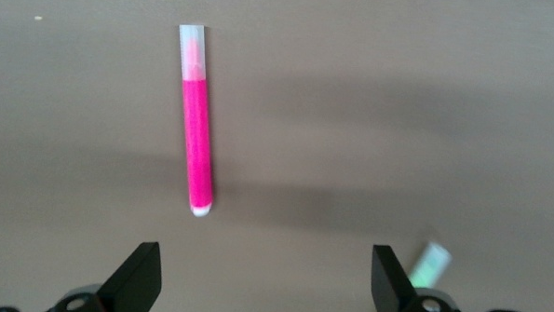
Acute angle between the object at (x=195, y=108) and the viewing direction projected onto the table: 4°
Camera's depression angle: 70°
